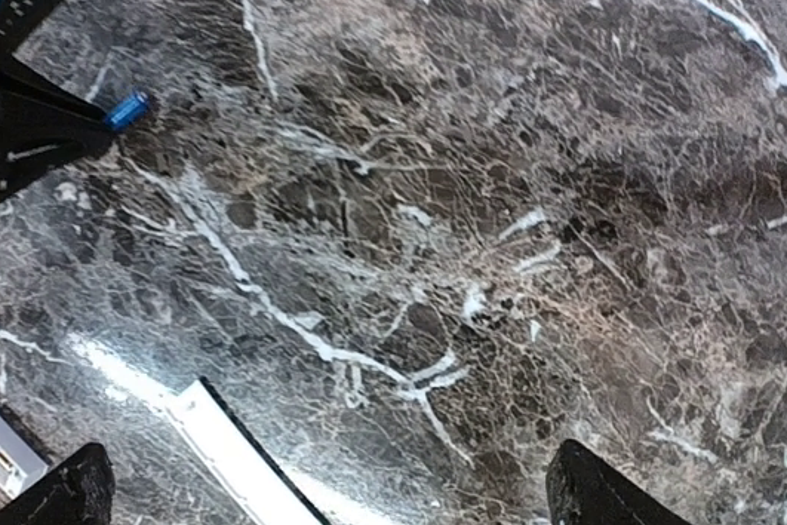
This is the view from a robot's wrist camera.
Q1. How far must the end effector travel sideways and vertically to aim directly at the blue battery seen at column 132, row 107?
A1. 103 mm to the left; 34 mm up

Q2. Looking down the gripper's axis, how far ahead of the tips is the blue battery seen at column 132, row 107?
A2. Around 184 mm

